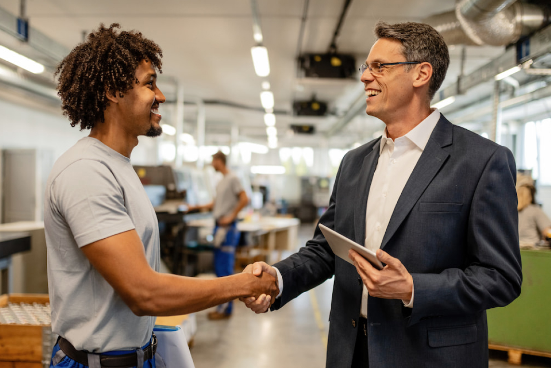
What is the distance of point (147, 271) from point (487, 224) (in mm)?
1013

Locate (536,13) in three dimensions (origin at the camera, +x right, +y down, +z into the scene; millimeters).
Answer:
(2922, -1901, 4566)

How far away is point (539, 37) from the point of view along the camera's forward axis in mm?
4484

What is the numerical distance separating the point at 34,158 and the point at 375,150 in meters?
9.86

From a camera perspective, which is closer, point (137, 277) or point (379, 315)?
point (137, 277)

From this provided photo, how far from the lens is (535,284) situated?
4.00 m

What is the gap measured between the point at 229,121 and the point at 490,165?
643 inches

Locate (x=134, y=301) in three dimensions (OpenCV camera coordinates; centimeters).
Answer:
(-39, 32, 113)

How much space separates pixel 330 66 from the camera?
7.69m

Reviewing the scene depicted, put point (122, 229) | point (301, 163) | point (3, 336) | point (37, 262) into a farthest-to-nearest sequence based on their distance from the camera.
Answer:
1. point (301, 163)
2. point (37, 262)
3. point (3, 336)
4. point (122, 229)

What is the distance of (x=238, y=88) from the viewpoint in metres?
11.5

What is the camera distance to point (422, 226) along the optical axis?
51.5 inches

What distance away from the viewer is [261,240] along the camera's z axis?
28.9 ft

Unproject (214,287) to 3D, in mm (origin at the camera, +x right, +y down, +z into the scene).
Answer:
(-199, 335, 1327)

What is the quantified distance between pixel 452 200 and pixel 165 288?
0.92 meters

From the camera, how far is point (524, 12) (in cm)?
455

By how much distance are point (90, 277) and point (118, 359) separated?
0.26 metres

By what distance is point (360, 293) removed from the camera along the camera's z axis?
4.81 ft

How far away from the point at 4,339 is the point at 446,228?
251 centimetres

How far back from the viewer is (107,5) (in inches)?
247

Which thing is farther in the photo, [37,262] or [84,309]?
[37,262]

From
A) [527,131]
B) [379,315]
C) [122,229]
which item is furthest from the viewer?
[527,131]

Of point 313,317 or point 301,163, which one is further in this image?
point 301,163
